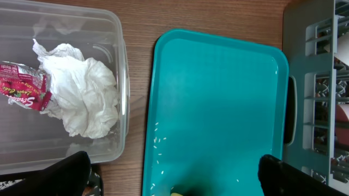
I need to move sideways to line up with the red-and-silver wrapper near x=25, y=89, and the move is 0.22 m left.
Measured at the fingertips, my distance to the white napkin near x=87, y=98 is 0.23 m.
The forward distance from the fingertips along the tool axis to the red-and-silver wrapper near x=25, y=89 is 0.16 m.
